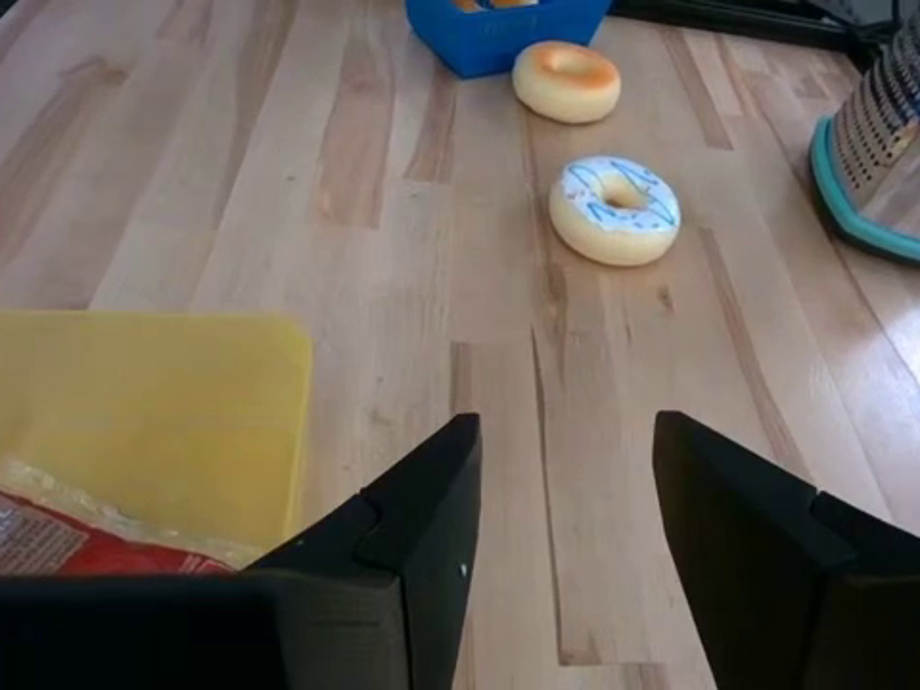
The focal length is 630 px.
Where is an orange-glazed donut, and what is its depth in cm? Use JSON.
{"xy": [566, 79], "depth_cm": 45.6}
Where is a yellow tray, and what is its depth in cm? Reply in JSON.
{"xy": [148, 403], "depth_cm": 26.0}
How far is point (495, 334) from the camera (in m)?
0.336
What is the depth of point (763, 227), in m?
0.435
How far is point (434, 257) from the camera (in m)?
0.362
